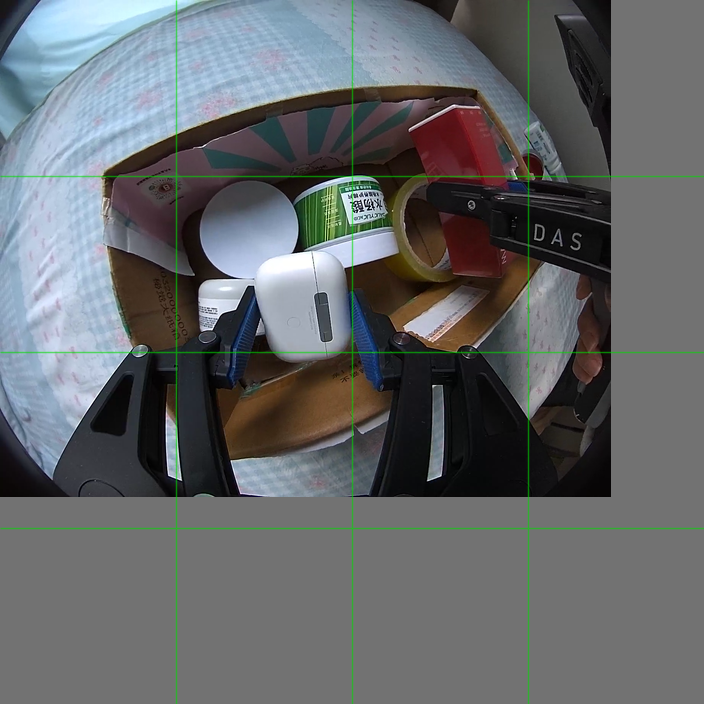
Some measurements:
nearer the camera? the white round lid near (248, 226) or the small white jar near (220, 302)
small white jar
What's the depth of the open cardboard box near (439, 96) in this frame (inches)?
5.8
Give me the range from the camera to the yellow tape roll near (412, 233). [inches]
8.5
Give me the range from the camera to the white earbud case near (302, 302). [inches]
3.8
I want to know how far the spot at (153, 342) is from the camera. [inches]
3.7
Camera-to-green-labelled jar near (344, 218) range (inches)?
5.6
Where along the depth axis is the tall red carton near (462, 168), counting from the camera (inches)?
4.2
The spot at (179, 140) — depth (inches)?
4.2
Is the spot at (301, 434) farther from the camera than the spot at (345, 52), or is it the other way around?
spot at (345, 52)
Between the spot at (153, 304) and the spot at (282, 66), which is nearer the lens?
spot at (153, 304)
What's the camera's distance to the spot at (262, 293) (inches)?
3.9
